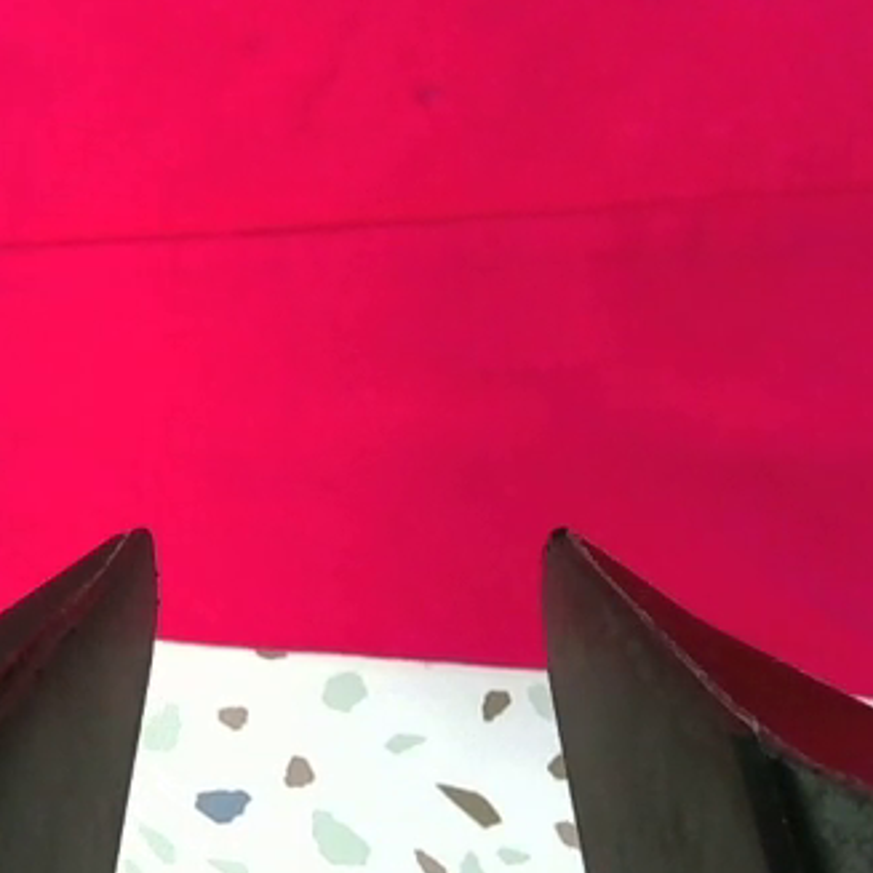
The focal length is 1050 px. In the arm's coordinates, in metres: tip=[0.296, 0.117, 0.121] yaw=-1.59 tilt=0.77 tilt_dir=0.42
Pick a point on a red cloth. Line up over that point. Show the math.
Red cloth: at (361, 182)
Spot straight below the gripper: (527, 427)
Gap right in the picture ≈ -0.041 m
Gap up in the picture ≈ 0.057 m
Picture right, in the arm's axes = (cos(yaw), sin(yaw)) = (cos(-1.59), sin(-1.59)) = (-0.019, -1.000)
Picture up, in the arm's axes = (-sin(yaw), cos(yaw)) = (1.000, -0.019)
Move = gap right × picture right + gap up × picture up = -0.041 × (-0.019, -1.000) + 0.057 × (1.000, -0.019) = (0.058, 0.040) m
Target = tip + move = (0.296, 0.117) + (0.058, 0.040) = (0.354, 0.157) m
Length of the move = √(0.058² + 0.040²) = 0.070 m
Lined up to begin with (within 0.02 m)? 0.070 ≥ 0.02, so no
